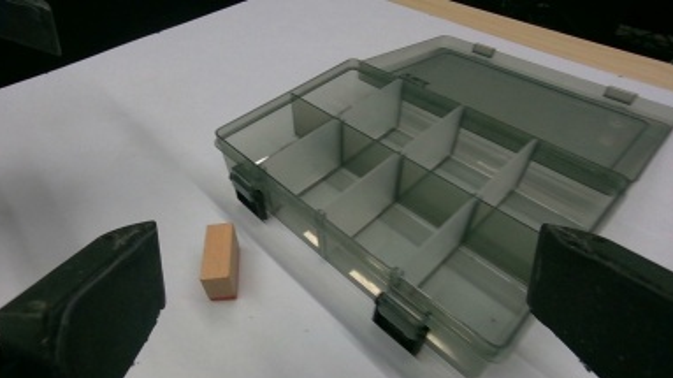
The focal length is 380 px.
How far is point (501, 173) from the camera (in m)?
0.202
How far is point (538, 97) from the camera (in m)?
0.308
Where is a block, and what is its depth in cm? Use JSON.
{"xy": [222, 261], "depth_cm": 19.5}
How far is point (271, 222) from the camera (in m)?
0.242
